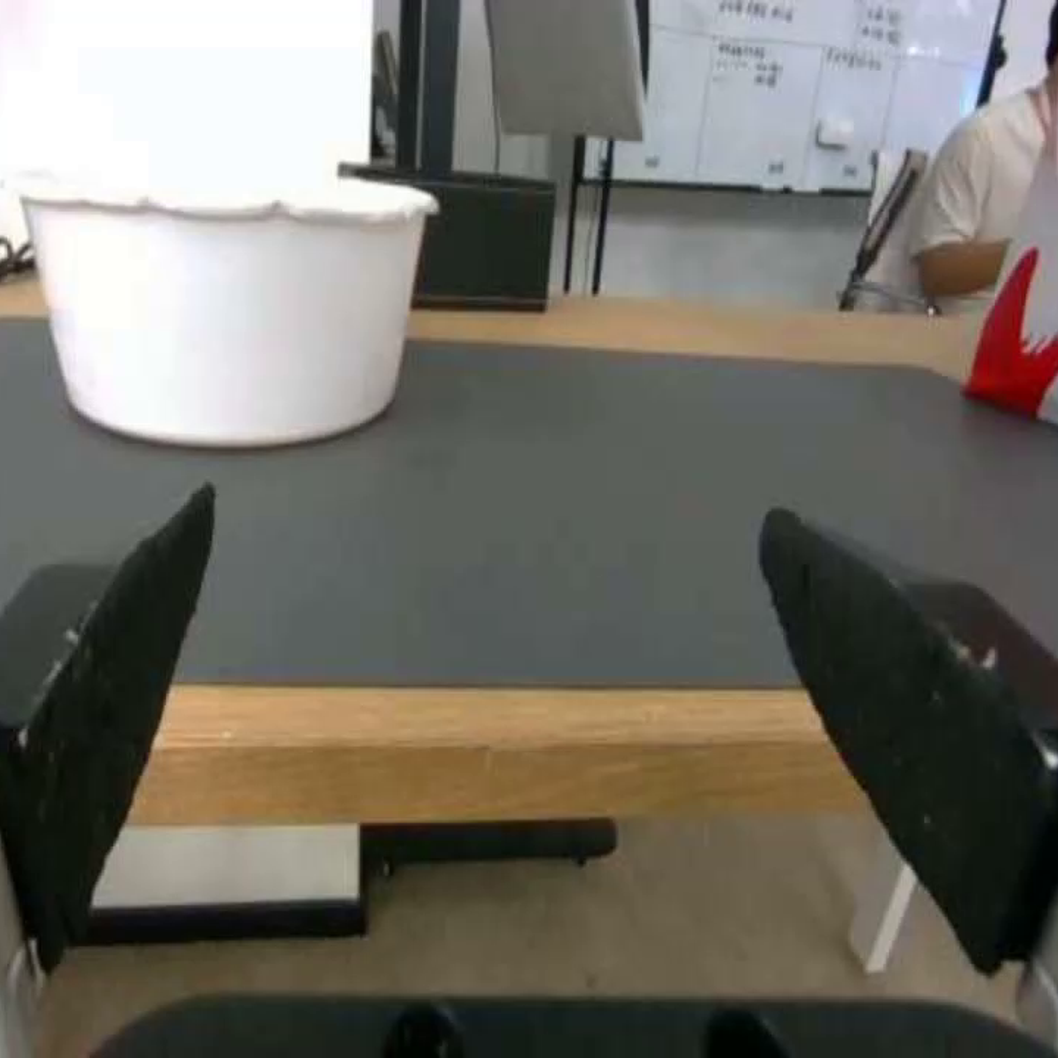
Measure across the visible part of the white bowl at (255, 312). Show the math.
Actual size ≈ 18.6 cm
Edges: (49, 308), (406, 315)
Apparent size = sqrt((406 - 49)^2 + (315 - 308)^2) = 357 px
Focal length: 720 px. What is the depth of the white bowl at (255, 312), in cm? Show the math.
Distance = focal length * actual size / apparent size = 720 * 18.6 / 357 = 37.5 cm
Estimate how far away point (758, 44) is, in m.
2.668
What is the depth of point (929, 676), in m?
0.091
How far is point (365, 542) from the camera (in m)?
0.308
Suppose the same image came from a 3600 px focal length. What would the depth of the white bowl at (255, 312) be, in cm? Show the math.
Distance = focal length * actual size / apparent size = 3600 * 18.6 / 357 = 187.6 cm
